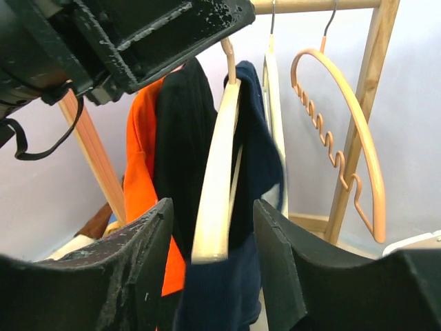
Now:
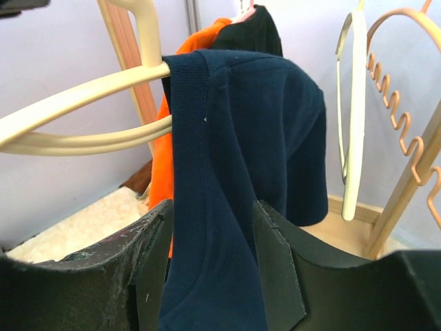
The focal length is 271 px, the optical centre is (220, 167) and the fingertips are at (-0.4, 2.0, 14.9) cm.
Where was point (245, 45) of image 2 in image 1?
[186, 89]
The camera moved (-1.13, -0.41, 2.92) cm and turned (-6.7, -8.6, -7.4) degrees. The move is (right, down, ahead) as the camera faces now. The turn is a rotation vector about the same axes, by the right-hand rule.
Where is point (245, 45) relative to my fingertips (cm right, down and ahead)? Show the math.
Match in image 1: (186, 89)
Lens distortion: too large to triangulate
Depth ≈ 28.7 cm
Right of the camera = (x - centre x) × depth / focal length = (245 - 220) × 28.7 / 271 = 2.6 cm
Down from the camera = (y - centre y) × depth / focal length = (45 - 167) × 28.7 / 271 = -12.9 cm
From the fingertips = (right, down, depth) - fingertips = (2.6, -12.9, 28.7) - (-0.4, 2.0, 14.9) = (3.0, -14.9, 13.8) cm
Between the fingers? no
